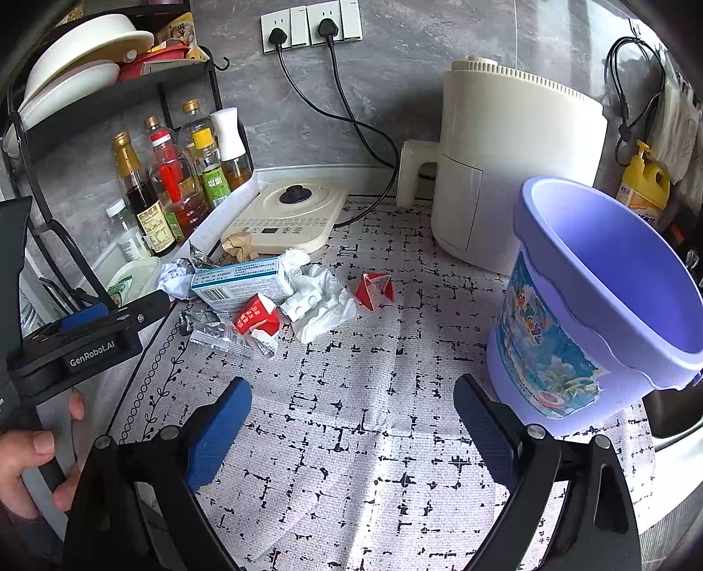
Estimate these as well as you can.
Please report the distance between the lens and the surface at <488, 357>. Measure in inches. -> 8.8 in.
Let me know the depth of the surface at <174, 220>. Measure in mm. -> The surface at <174, 220> sits about 375 mm away.
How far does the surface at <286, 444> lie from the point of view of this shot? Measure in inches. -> I'd say 8.0 in.
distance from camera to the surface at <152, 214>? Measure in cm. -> 35.6 cm.
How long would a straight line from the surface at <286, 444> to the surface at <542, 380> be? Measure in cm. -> About 20.4 cm, straight-line.
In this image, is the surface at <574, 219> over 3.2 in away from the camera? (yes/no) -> yes
